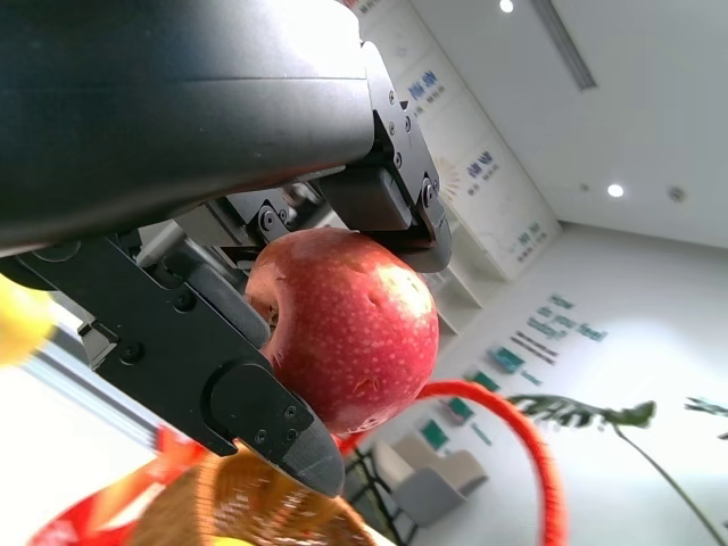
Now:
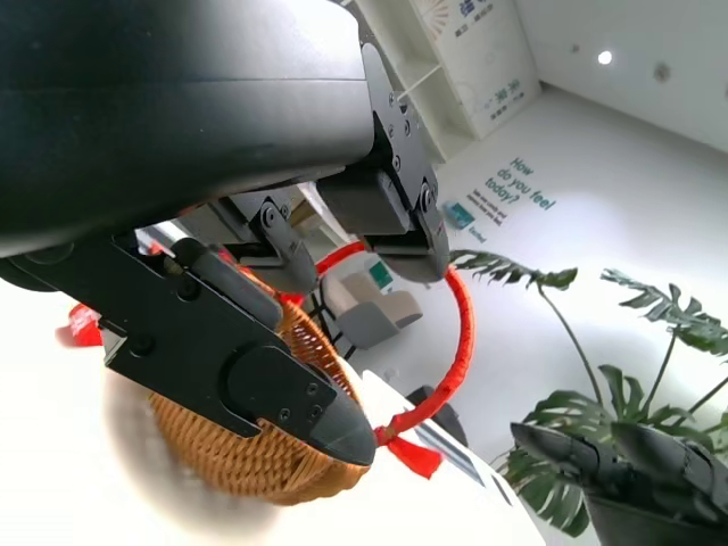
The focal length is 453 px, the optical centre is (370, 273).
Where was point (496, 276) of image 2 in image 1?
[564, 421]
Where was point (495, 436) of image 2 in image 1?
out of view
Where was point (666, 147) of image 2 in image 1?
[706, 261]
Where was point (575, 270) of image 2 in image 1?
[651, 403]
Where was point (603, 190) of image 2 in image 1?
[654, 313]
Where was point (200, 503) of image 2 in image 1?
out of view
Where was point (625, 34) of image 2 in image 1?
[628, 168]
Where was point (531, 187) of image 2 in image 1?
[576, 320]
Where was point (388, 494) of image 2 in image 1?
out of view
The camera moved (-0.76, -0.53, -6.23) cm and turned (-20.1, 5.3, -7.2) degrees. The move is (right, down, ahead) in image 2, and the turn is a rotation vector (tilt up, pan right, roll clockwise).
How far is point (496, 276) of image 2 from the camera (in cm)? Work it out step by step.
Same point in image 1: (564, 421)
Lens distortion: small
With the camera's turn undone = (564, 421) rotated by (20.1, -5.3, 7.2) degrees = (498, 274)
Disparity in x = 498 - 496 = 2 px, too small to triangulate
Depth: about 204.0 cm
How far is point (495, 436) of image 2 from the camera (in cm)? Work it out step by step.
Same point in image 1: out of view, so can't triangulate
Depth: about 270.1 cm
